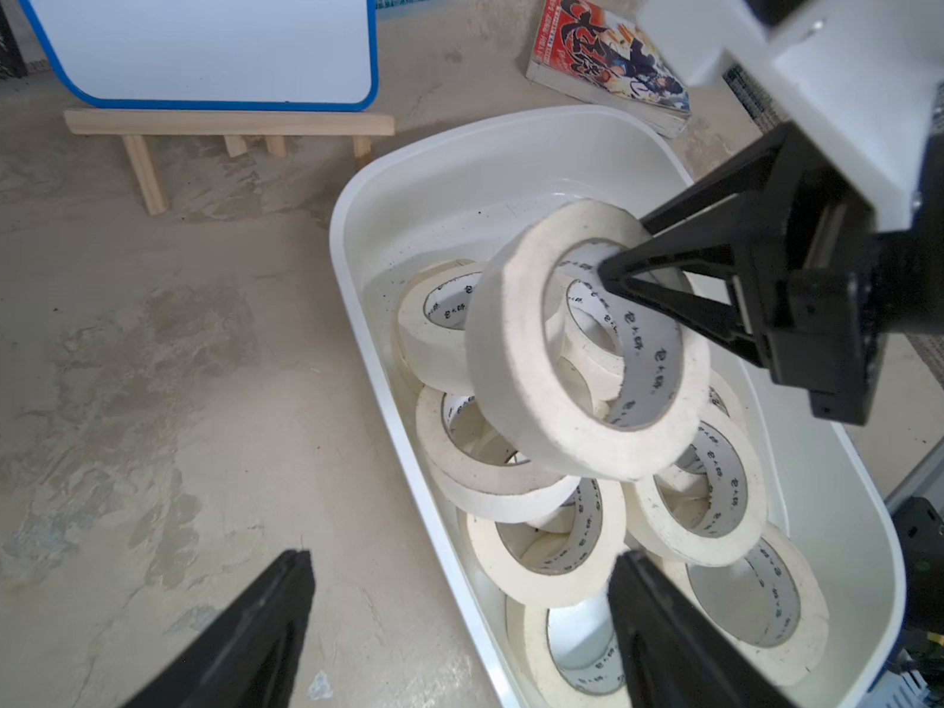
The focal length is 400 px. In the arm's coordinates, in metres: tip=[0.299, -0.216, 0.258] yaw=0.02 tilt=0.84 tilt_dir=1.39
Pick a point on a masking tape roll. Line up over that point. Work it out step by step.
Masking tape roll: at (588, 686)
Where the gripper would land: (403, 520)
Error right in the picture: about 0.136 m
Error up in the picture: about -0.106 m
Picture right, in the arm's axes = (cos(yaw), sin(yaw)) = (cos(0.02), sin(0.02)) = (1.000, 0.020)
Picture up, in the arm's axes = (-sin(yaw), cos(yaw)) = (-0.020, 1.000)
Move = error right * picture right + error up * picture up = 0.136 * (1.000, 0.020) + (-0.106) * (-0.020, 1.000) = (0.138, -0.103) m
Target = tip + move = (0.299, -0.216) + (0.138, -0.103) = (0.437, -0.319) m
Length of the move = sqrt(0.138^2 + (-0.103)^2) = 0.172 m
Lined up before the move (within 0.02 m)? 0.172 >= 0.02, so no
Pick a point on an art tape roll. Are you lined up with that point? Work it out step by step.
Art tape roll: at (624, 447)
Where the gripper would land: (403, 520)
Error right in the picture: about 0.075 m
Error up in the picture: about 0.033 m
Picture right, in the arm's axes = (cos(yaw), sin(yaw)) = (cos(0.02), sin(0.02)) = (1.000, 0.020)
Picture up, in the arm's axes = (-sin(yaw), cos(yaw)) = (-0.020, 1.000)
Move = error right * picture right + error up * picture up = 0.075 * (1.000, 0.020) + 0.033 * (-0.020, 1.000) = (0.074, 0.035) m
Target = tip + move = (0.299, -0.216) + (0.074, 0.035) = (0.373, -0.181) m
Length of the move = sqrt(0.074^2 + 0.035^2) = 0.082 m
Lined up (within 0.02 m)? 0.082 >= 0.02, so no
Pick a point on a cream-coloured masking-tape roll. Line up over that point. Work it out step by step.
Cream-coloured masking-tape roll: at (711, 541)
Where the gripper would land: (403, 520)
Error right in the picture: about 0.204 m
Error up in the picture: about -0.013 m
Picture right, in the arm's axes = (cos(yaw), sin(yaw)) = (cos(0.02), sin(0.02)) = (1.000, 0.020)
Picture up, in the arm's axes = (-sin(yaw), cos(yaw)) = (-0.020, 1.000)
Move = error right * picture right + error up * picture up = 0.204 * (1.000, 0.020) + (-0.013) * (-0.020, 1.000) = (0.204, -0.009) m
Target = tip + move = (0.299, -0.216) + (0.204, -0.009) = (0.503, -0.225) m
Length of the move = sqrt(0.204^2 + (-0.009)^2) = 0.204 m
Lined up before the move (within 0.02 m)? 0.204 >= 0.02, so no
